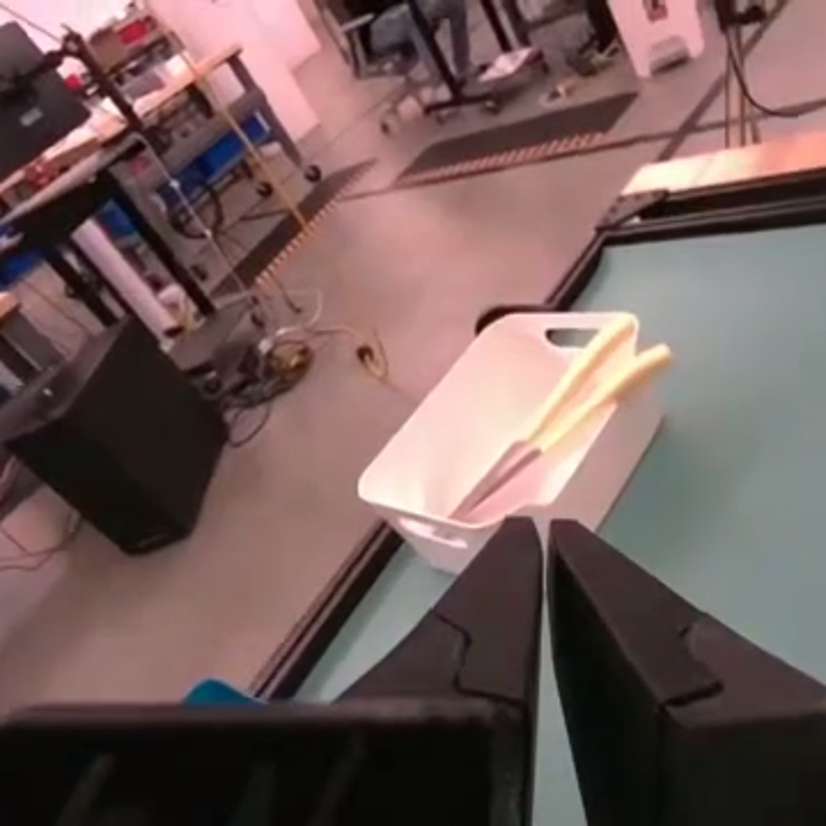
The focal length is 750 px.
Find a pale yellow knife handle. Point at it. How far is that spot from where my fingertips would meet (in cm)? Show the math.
Where the fingertips would meet: pixel (543, 550), depth ≈ 11.0 cm
Pale yellow knife handle: pixel (618, 331), depth ≈ 50.1 cm
Ahead = object depth - fingertip depth = 50.1 - 11.0 = 39.1 cm
Right of the fingertips ≈ 8.7 cm
Down from the fingertips ≈ -7.9 cm
Total distance = √(ahead² + right² + down²) = √(39.1² + 8.7² + (-7.9)²) = 40.8 cm
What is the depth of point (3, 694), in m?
2.293
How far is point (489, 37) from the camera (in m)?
4.723
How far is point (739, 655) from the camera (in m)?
0.066
